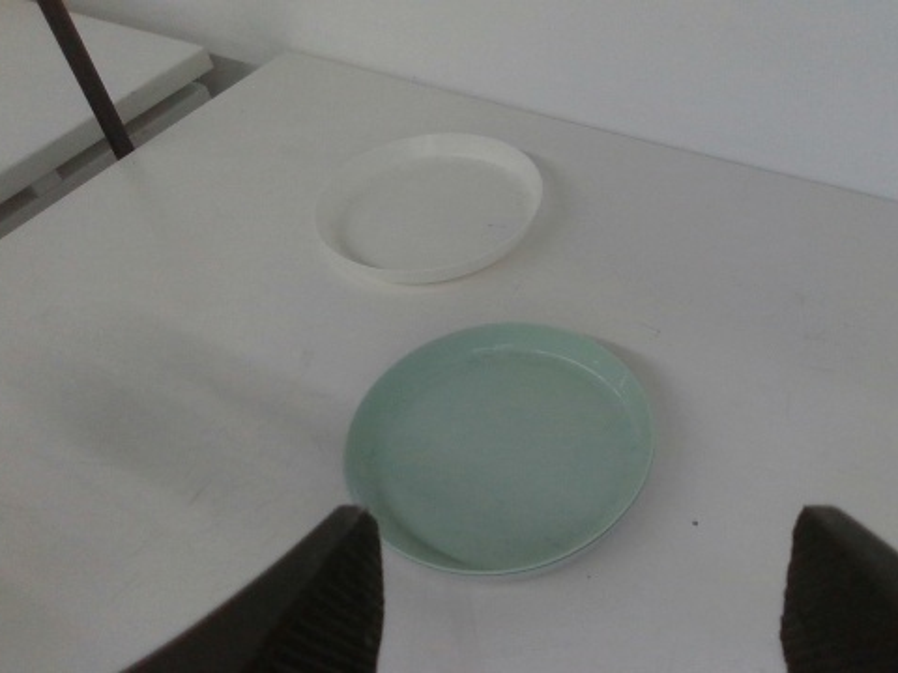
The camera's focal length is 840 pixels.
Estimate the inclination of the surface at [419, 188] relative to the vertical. about 89 deg
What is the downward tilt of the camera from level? about 44 deg
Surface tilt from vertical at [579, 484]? about 89 deg
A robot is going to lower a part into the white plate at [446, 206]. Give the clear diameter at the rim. about 0.17 m
